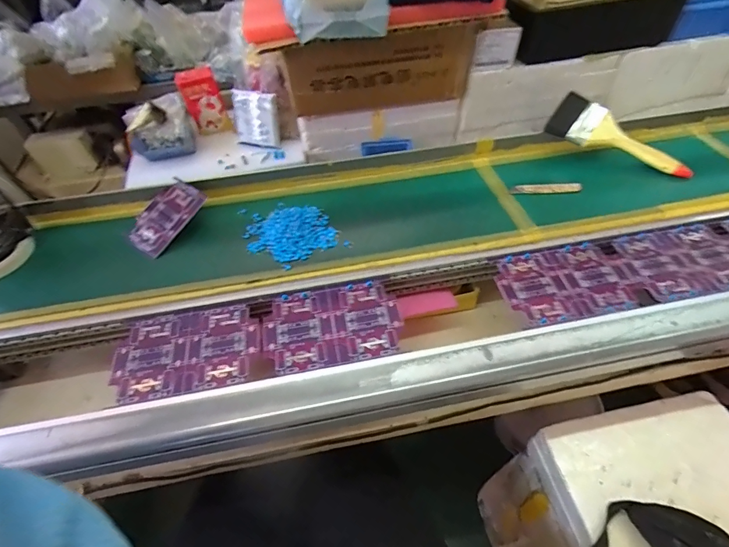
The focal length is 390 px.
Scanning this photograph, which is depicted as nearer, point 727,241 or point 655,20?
point 727,241

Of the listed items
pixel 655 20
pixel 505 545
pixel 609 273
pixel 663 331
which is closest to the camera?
pixel 663 331

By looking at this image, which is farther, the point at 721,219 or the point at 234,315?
the point at 721,219

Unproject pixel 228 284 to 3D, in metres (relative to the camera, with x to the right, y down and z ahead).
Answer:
(-0.168, 0.013, 0.481)

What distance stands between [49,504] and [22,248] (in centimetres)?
49.8

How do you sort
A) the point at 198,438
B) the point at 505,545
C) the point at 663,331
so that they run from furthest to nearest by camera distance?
the point at 505,545 → the point at 663,331 → the point at 198,438

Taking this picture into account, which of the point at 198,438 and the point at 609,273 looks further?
the point at 609,273

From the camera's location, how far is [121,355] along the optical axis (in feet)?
1.438

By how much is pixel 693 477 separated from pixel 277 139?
2.749 ft

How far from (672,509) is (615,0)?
819 mm

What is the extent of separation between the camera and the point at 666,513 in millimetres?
491

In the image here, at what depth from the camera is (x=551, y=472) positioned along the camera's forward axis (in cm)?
56.4

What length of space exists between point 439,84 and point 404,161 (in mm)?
172

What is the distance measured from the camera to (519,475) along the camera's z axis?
67.1cm

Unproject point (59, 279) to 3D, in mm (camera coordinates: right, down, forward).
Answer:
(-398, 7, 507)

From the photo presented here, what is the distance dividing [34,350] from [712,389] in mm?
1510

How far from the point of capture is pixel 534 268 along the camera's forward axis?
1.669 ft

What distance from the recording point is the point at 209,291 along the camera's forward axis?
1.562 ft

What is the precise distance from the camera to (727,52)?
32.16 inches

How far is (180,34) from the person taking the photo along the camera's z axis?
881mm

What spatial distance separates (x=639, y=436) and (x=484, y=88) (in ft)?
2.049

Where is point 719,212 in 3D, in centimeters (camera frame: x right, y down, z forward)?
(51.7, -8.8, 56.6)

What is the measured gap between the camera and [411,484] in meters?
1.300
